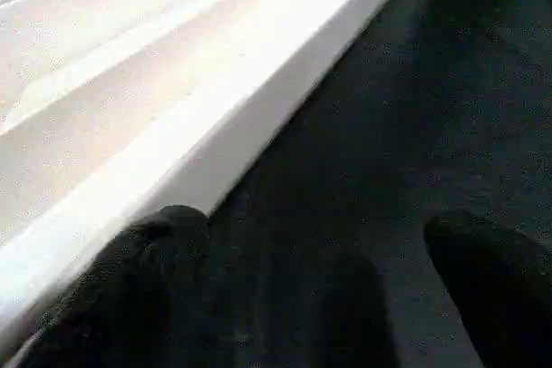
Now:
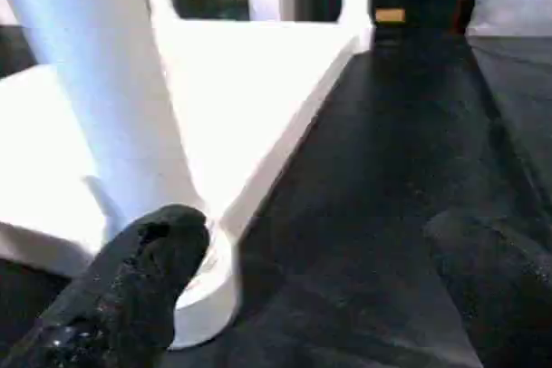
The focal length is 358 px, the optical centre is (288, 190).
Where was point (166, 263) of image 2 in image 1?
on the gripper
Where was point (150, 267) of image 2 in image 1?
on the gripper
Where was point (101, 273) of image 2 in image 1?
on the gripper
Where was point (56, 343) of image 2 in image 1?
on the gripper
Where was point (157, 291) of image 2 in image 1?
on the gripper
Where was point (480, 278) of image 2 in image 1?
on the gripper
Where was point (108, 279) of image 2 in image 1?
on the gripper
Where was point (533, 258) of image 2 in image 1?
on the gripper
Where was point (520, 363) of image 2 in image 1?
on the gripper
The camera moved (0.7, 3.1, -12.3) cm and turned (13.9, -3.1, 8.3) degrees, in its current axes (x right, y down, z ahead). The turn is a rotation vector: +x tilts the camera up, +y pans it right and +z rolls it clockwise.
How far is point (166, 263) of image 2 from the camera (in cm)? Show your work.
Match in image 1: it moves with the camera, so can't triangulate
Depth ≈ 7.7 cm
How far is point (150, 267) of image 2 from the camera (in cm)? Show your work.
Match in image 1: it moves with the camera, so can't triangulate
Depth ≈ 7.2 cm
